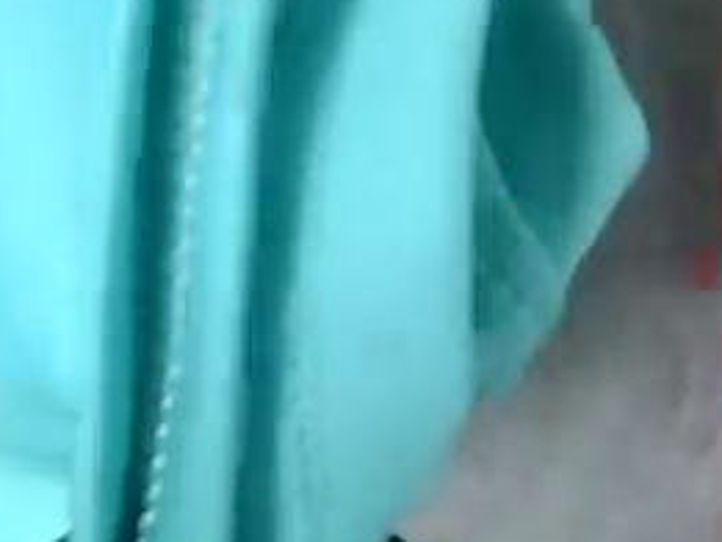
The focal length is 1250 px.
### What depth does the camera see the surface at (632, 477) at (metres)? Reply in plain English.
The depth is 0.185 metres.

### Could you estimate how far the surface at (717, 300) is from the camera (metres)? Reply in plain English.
Estimated at 0.177 metres.

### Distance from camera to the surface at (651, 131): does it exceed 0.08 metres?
Yep.

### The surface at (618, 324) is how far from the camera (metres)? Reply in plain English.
Somewhere near 0.178 metres.

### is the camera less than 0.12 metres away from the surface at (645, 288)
Nope.

